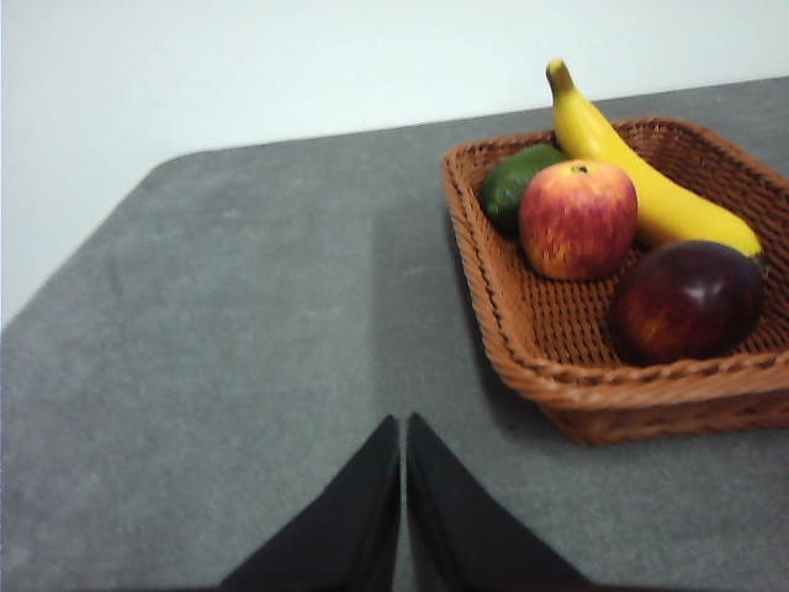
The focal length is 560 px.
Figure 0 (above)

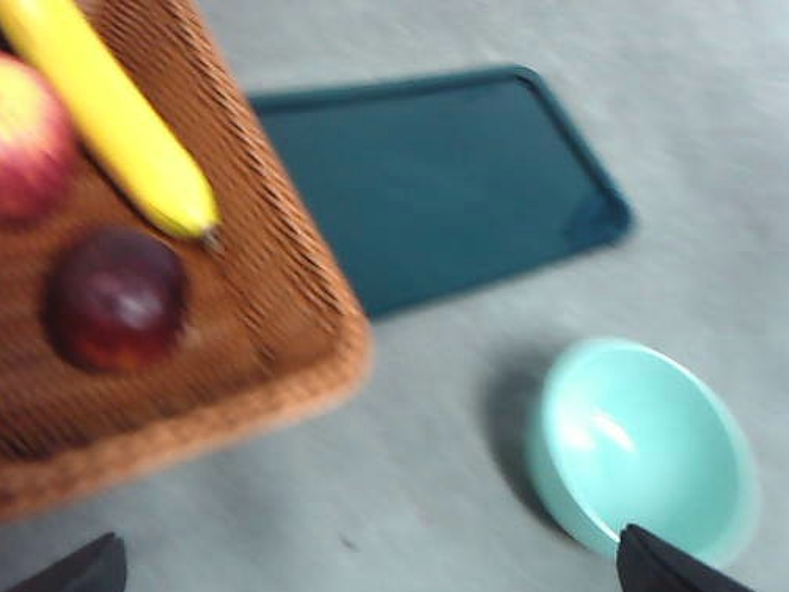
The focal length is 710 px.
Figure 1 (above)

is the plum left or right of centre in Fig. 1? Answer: left
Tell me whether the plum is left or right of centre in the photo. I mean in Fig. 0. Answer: right
